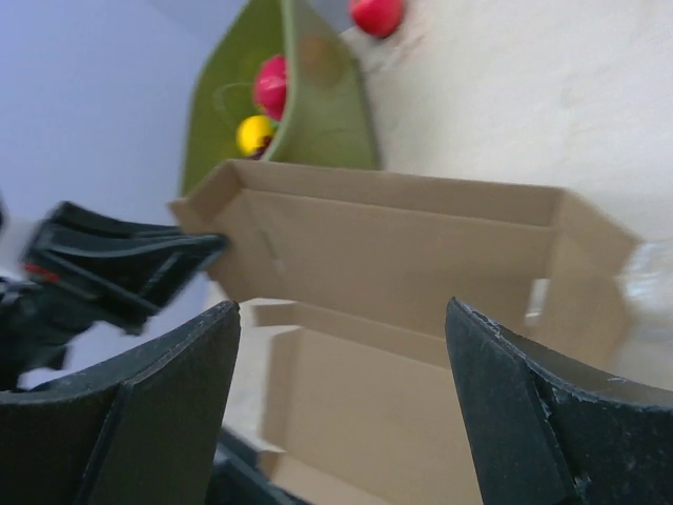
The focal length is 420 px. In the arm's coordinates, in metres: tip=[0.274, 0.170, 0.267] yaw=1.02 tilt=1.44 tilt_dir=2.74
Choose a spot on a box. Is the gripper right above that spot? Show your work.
Box: at (370, 251)
Spot straight below the gripper: (606, 393)
Gap right in the image: about -0.070 m
Gap up in the image: about 0.086 m
Image right, in the arm's axes = (cos(yaw), sin(yaw)) = (cos(1.02), sin(1.02)) = (0.523, 0.852)
Image up, in the arm's axes = (-sin(yaw), cos(yaw)) = (-0.852, 0.523)
Move = gap right * image right + gap up * image up = -0.070 * (0.523, 0.852) + 0.086 * (-0.852, 0.523) = (-0.110, -0.015) m
Target = tip + move = (0.274, 0.170) + (-0.110, -0.015) = (0.164, 0.155) m
Distance to move = sqrt((-0.110)^2 + (-0.015)^2) = 0.111 m
Lined up (within 0.02 m)? 0.111 >= 0.02, so no
